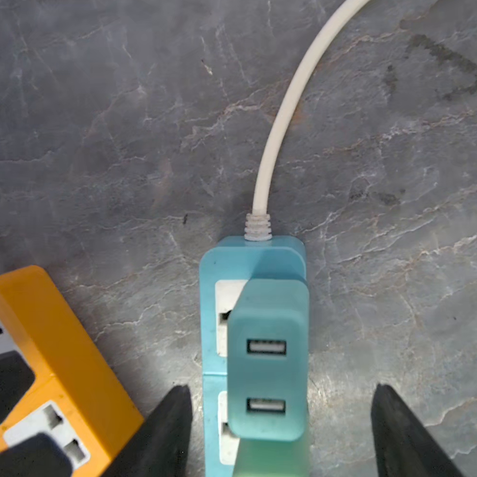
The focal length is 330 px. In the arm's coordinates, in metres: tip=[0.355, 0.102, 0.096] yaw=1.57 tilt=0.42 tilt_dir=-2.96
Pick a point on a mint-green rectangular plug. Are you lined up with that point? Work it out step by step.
Mint-green rectangular plug: at (271, 469)
Spot straight below the gripper: (279, 389)
Gap right in the image ~ -0.003 m
Gap up in the image ~ -0.027 m
Image right, in the arm's axes = (cos(yaw), sin(yaw)) = (cos(1.57), sin(1.57)) = (0.001, 1.000)
Image up, in the arm's axes = (-sin(yaw), cos(yaw)) = (-1.000, 0.001)
Move = gap right * image right + gap up * image up = -0.003 * (0.001, 1.000) + (-0.027) * (-1.000, 0.001) = (0.027, -0.003) m
Target = tip + move = (0.355, 0.102) + (0.027, -0.003) = (0.382, 0.099) m
Length of the move = sqrt(0.027**2 + (-0.003)**2) = 0.027 m
Lined up (within 0.02 m)? 0.027 >= 0.02, so no
